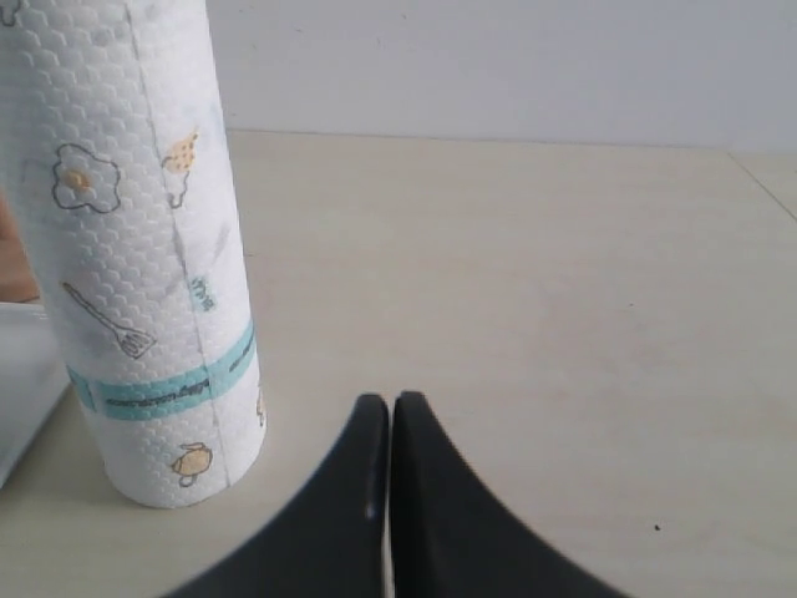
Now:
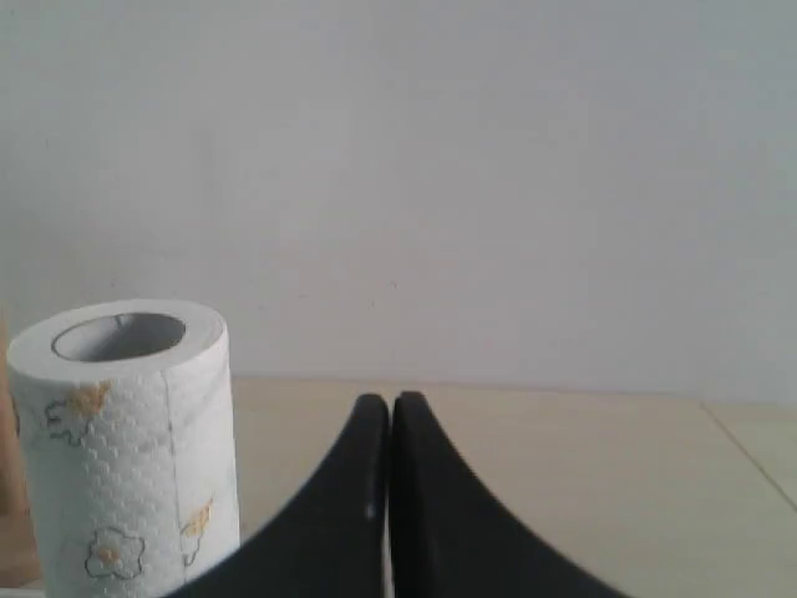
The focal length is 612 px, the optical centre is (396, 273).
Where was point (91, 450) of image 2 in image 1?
[31, 32]
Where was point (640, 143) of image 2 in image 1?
out of view
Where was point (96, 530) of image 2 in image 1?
[59, 148]
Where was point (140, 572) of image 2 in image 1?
[118, 206]
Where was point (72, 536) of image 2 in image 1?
[31, 156]
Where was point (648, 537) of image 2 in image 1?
[665, 266]
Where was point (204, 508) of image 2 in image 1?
[187, 143]
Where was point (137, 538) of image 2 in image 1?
[109, 163]
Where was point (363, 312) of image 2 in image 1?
[366, 52]
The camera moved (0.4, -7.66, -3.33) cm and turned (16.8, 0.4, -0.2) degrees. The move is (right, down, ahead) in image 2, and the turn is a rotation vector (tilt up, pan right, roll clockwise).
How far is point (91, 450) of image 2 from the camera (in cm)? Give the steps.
Match in image 1: (31, 32)
Lens distortion: small
Corrected for the turn = (31, 32) rotated by (-16.8, -0.4, 0.2) degrees = (50, 221)
Parallax in y = 221 − 450 = -229 px
Pixels from centre = 221 − 273 = -52 px
Depth = (focal length × move down − pixels from centre × move ahead) / parallax = (612 × (-7.66) − (-52) × (-3.33)) / (-229) = (-4687.92 − 173.16) / (-229) = -4861.08 / (-229) = 21.2 cm
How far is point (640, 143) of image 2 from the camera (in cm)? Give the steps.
Match in image 1: out of view, so can't triangulate
Depth ≈ 61.3 cm
